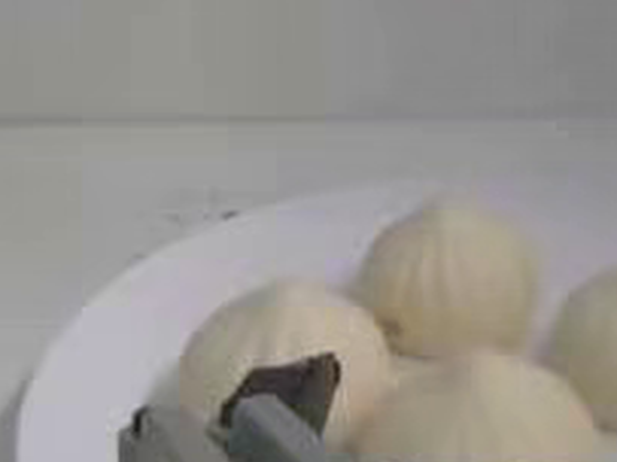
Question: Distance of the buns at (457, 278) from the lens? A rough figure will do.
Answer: The buns at (457, 278) sits about 0.40 m away.

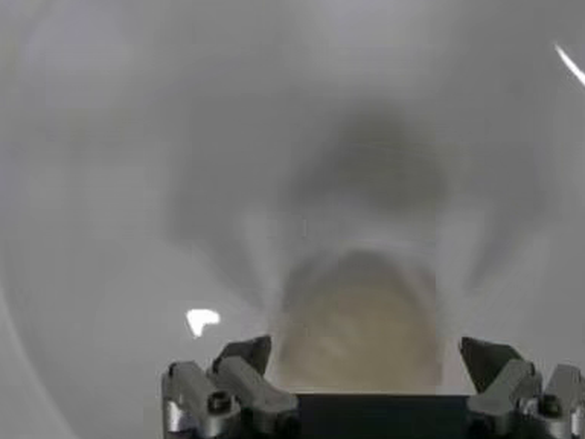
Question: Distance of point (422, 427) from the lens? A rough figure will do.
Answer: Point (422, 427) sits about 0.15 m away.

